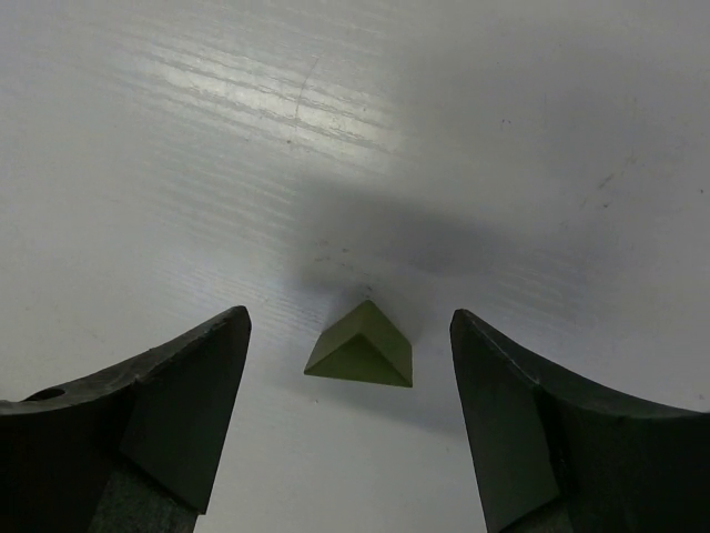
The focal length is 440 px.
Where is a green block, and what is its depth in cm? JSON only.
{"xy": [361, 349], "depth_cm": 14.9}
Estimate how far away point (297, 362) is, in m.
0.186
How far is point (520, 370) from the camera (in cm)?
9.1
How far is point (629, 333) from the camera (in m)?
0.166
